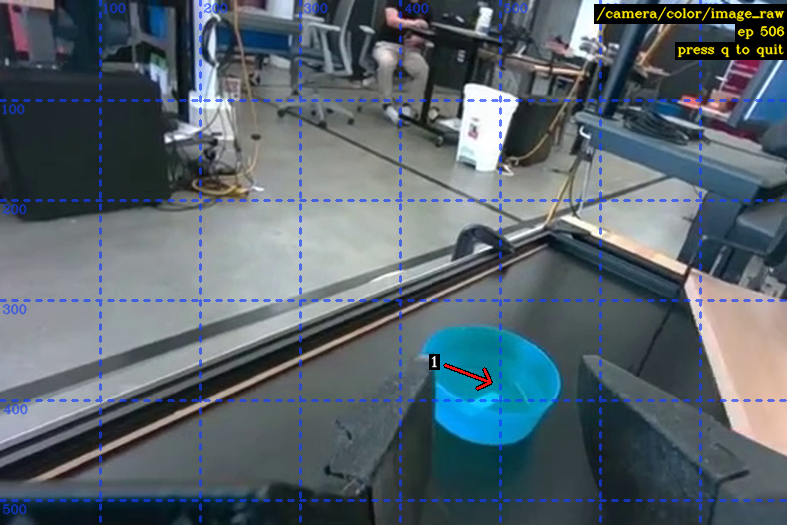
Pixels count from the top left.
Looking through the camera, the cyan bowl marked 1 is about 18.5 inches away.
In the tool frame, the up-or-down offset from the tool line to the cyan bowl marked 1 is 7.4 inches down.
